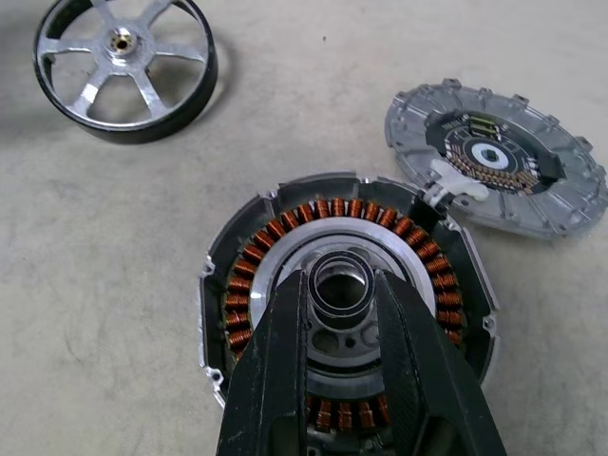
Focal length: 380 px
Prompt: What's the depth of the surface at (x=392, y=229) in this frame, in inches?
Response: 5.0 in

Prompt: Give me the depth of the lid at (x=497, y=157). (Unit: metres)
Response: 0.149 m

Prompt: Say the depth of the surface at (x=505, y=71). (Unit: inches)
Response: 7.4 in

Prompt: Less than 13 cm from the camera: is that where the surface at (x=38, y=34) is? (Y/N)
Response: N

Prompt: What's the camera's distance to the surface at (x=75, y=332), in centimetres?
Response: 13.5 cm

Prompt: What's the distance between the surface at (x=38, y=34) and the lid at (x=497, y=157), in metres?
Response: 0.210 m

